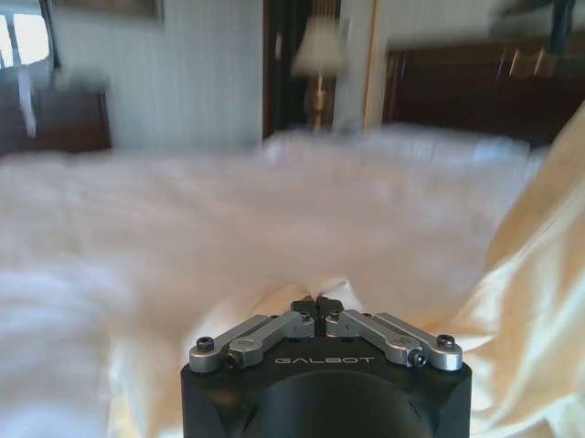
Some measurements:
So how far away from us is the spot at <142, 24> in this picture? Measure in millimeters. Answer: Roughly 3023 mm
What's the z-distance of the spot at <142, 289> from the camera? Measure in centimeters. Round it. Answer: Roughly 55 cm
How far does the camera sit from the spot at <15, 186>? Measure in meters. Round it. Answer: Roughly 1.01 m
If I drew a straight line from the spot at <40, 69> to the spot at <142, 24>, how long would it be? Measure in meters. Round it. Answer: Roughly 0.98 m
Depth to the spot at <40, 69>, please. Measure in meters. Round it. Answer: Roughly 2.42 m
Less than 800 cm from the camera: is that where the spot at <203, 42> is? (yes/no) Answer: Yes
